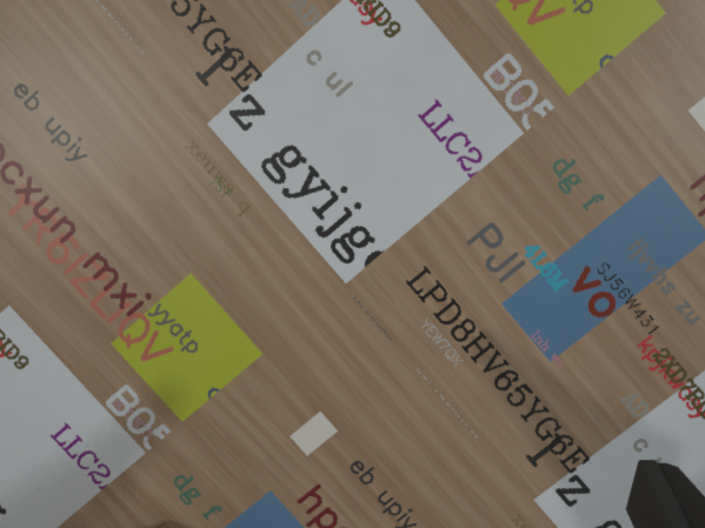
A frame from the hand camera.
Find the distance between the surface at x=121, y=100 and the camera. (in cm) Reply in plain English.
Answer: From where the picture was taken, the surface at x=121, y=100 is about 23 centimeters away.
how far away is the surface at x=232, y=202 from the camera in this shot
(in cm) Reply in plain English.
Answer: The distance between the lens and the surface at x=232, y=202 is 23 centimeters.
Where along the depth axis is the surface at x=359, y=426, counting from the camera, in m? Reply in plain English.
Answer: The surface at x=359, y=426 lies at roughly 0.24 meters from the camera.
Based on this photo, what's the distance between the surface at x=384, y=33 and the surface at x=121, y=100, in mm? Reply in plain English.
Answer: Measured point to point, the surface at x=384, y=33 and the surface at x=121, y=100 are 92 millimeters apart.
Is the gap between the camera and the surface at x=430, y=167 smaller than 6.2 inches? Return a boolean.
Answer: False
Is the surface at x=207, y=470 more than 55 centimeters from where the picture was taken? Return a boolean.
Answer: False
